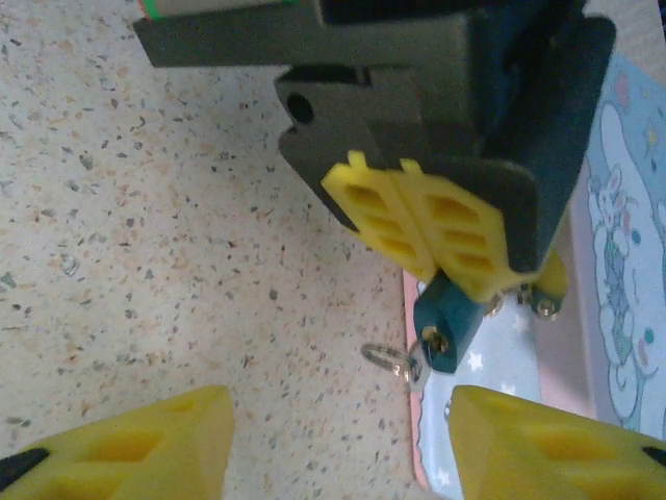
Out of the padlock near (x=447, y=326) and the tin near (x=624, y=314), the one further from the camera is the tin.
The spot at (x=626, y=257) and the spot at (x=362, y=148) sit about 4.8 inches from each other.
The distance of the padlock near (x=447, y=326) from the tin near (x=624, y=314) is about 2.8 inches.
